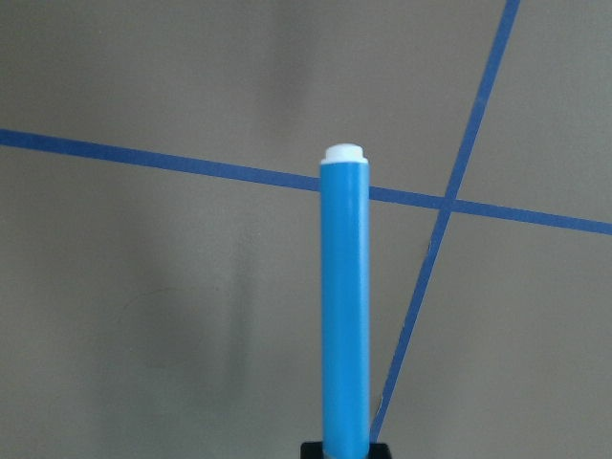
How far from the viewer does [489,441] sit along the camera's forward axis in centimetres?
44.9

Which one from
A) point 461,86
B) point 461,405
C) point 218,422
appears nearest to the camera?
point 461,86

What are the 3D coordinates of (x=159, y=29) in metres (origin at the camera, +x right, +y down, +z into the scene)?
(-0.087, -0.118, 0.261)

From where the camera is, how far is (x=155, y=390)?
0.353 m

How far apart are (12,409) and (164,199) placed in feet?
0.682

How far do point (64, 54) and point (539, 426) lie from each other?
0.529 meters

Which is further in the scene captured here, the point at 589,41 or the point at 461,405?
the point at 461,405

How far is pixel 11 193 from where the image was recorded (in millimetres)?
279

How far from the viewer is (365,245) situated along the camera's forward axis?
135mm

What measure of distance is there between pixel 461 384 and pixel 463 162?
0.215 m

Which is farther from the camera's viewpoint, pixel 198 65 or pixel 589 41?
pixel 589 41

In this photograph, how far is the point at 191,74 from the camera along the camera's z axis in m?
0.273

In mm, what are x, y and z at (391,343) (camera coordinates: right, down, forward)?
(74, 100, 380)

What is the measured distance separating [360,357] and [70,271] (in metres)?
0.248

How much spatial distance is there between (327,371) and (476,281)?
0.897 ft

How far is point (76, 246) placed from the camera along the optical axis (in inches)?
11.78

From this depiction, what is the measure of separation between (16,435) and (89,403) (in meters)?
0.063

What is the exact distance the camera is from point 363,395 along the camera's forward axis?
0.136 m

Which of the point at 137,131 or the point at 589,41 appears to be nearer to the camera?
the point at 137,131

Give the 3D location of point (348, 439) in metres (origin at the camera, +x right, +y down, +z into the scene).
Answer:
(0.013, 0.065, 0.135)

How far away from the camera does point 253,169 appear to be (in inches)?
11.89

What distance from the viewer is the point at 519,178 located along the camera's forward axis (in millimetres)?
344

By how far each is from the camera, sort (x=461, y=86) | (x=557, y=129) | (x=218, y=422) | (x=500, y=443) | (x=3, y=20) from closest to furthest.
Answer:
(x=3, y=20) → (x=461, y=86) → (x=557, y=129) → (x=218, y=422) → (x=500, y=443)
